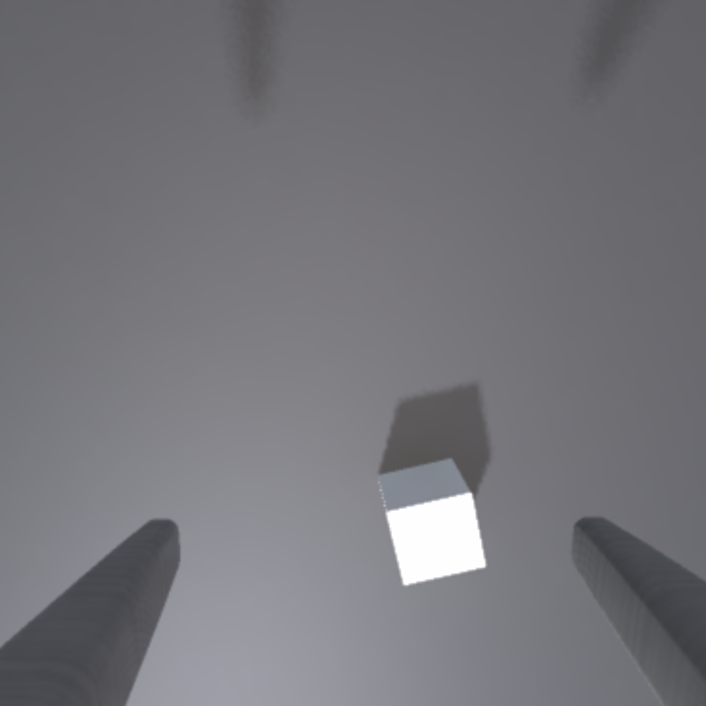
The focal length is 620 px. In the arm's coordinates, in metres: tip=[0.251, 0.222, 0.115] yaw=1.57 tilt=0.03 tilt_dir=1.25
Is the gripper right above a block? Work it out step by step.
Block: at (432, 520)
Spot straight below the gripper: (348, 406)
Error right in the picture ≈ 0.025 m
Error up in the picture ≈ -0.030 m
Picture right, in the arm's axes = (cos(yaw), sin(yaw)) = (cos(1.57), sin(1.57)) = (0.001, 1.000)
Picture up, in the arm's axes = (-sin(yaw), cos(yaw)) = (-1.000, 0.001)
Move = error right × picture right + error up × picture up = 0.025 × (0.001, 1.000) + (-0.030) × (-1.000, 0.001) = (0.030, 0.025) m
Goal = tip + move = (0.251, 0.222) + (0.030, 0.025) = (0.281, 0.247) m
Length of the move = √(0.030² + 0.025²) = 0.039 m
Lined up (within 0.02 m)? 0.039 ≥ 0.02, so no
